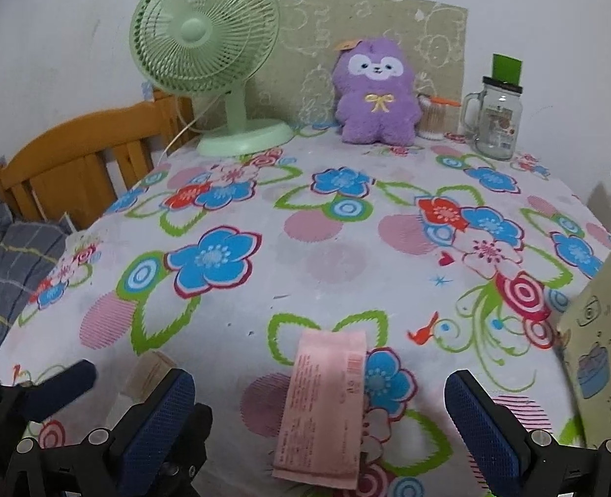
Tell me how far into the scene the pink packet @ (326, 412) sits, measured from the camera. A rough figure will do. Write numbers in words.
One hundred thirty-two millimetres.
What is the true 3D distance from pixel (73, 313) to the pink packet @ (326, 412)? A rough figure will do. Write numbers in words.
Two hundred thirty-five millimetres.
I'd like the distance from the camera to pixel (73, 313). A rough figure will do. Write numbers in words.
Two hundred nine millimetres.
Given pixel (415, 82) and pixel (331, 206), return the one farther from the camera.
Pixel (415, 82).
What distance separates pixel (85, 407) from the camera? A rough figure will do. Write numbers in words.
One hundred forty millimetres.
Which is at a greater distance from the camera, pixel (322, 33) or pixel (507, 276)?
Pixel (322, 33).
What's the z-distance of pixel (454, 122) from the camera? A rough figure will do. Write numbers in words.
Five hundred thirty-one millimetres.
